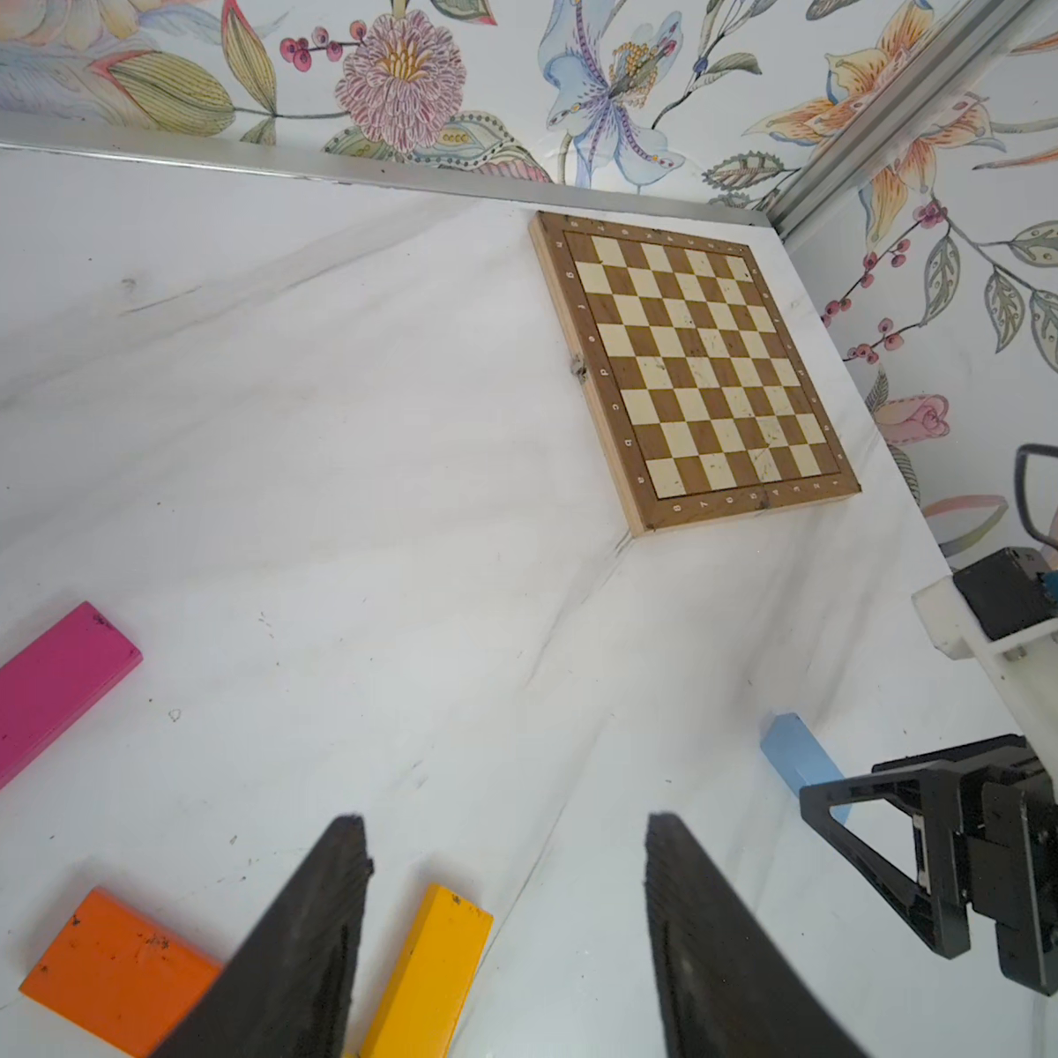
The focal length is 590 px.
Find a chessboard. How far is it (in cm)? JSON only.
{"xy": [694, 367], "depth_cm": 45.3}
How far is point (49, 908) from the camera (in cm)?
20.7
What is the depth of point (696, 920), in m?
0.073
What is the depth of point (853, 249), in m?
0.634
